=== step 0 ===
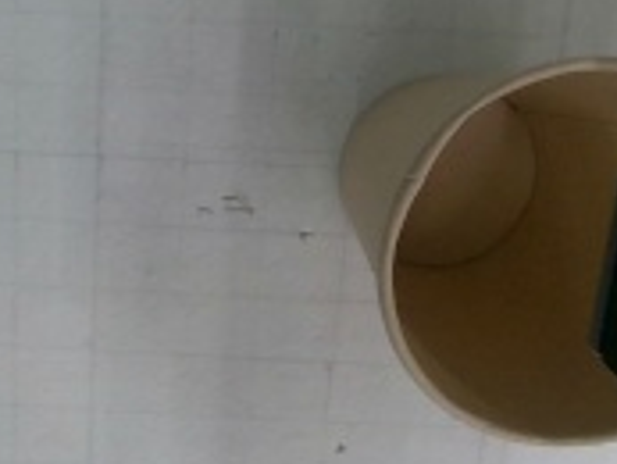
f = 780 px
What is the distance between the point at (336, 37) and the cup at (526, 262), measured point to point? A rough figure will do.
8 centimeters
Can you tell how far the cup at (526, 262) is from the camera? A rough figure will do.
22 centimeters
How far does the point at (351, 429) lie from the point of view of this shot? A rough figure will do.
25 centimeters
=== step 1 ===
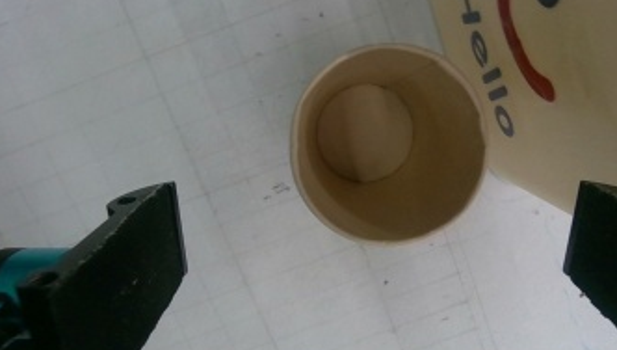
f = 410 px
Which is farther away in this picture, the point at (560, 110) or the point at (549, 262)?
The point at (549, 262)
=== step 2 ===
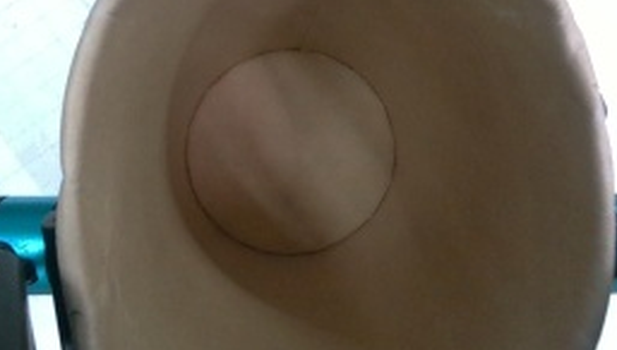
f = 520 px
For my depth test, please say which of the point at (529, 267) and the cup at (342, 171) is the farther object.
The cup at (342, 171)
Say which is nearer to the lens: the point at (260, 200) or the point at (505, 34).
The point at (505, 34)
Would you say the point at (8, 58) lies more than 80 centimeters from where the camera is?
Nope
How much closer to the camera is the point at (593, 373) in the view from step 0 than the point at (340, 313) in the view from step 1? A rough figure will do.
6 centimeters
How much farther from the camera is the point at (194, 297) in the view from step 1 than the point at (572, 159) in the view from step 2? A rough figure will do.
17 centimeters
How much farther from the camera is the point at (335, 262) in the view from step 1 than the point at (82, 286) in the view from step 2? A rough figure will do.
17 centimeters
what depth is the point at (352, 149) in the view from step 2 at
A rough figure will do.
13 centimeters
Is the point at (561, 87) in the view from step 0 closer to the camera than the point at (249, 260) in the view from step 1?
Yep
